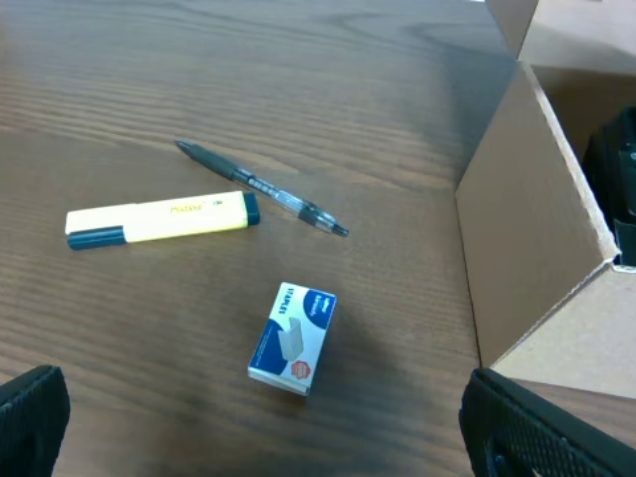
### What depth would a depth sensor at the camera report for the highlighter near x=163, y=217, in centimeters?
About 26 cm.

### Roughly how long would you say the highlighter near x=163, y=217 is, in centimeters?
About 12 cm.

